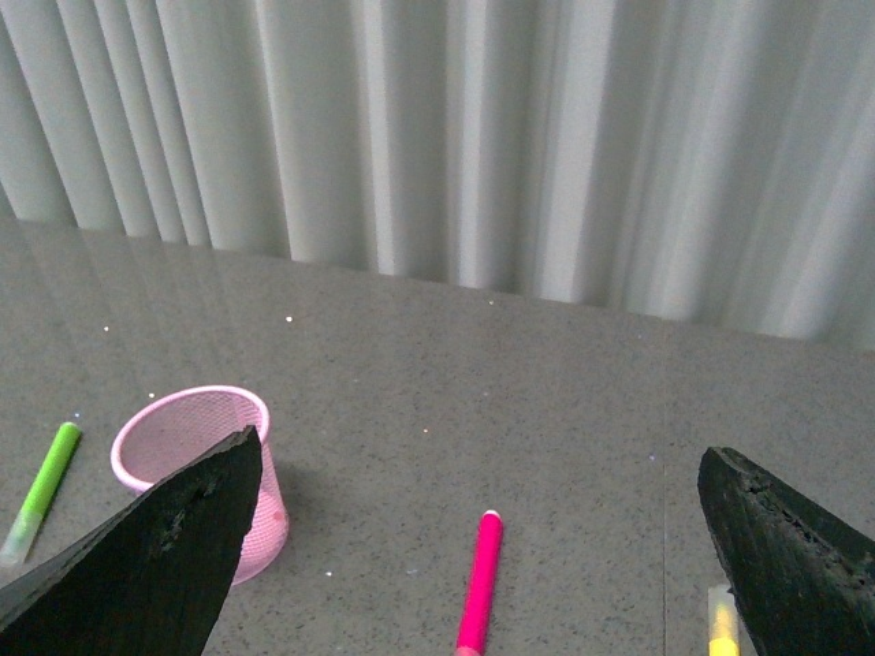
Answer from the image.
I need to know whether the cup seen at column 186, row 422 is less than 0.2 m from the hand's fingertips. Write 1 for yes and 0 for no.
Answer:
0
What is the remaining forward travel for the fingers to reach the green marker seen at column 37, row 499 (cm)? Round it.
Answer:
about 21 cm
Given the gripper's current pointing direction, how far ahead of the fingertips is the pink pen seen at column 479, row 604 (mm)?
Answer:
about 126 mm
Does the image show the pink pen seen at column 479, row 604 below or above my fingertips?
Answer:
below
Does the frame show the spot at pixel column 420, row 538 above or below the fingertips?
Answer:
below
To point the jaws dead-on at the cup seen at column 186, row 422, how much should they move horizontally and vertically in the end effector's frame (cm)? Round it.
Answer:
18 cm to the left and 16 cm down
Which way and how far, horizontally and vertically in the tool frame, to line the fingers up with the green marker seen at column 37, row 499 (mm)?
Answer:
304 mm to the left and 235 mm down
